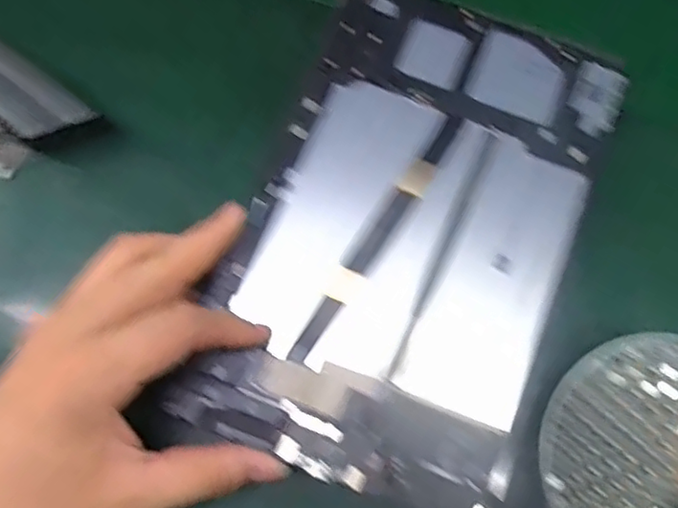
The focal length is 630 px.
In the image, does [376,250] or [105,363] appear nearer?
[105,363]

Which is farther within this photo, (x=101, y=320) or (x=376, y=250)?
(x=376, y=250)

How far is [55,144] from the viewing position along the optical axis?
33.1 cm

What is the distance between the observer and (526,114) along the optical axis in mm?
310

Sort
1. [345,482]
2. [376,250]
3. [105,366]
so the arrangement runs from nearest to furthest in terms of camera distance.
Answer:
[105,366]
[345,482]
[376,250]

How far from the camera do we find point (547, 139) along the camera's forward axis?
1.007ft

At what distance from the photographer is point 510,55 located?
0.32 m

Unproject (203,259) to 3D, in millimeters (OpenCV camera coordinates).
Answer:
(-60, 3, 288)

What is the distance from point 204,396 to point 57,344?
2.62 inches

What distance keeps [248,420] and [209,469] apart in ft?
0.08

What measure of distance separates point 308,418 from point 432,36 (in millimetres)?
201

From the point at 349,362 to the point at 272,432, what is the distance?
0.04 metres

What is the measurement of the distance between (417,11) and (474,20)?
0.100 feet

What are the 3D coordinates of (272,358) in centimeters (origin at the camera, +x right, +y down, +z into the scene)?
(-2.9, 4.7, 28.4)

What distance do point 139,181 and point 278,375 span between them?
0.15 m

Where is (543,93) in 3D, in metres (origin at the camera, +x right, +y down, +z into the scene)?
(0.103, -0.081, 0.313)

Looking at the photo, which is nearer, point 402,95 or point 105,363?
point 105,363

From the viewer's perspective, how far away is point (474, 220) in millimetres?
296

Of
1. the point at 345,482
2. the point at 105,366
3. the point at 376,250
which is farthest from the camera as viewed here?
the point at 376,250

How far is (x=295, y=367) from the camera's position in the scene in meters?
0.28

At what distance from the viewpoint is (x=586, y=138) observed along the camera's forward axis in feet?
1.01

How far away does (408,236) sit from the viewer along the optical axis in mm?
298

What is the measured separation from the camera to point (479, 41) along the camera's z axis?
325 mm
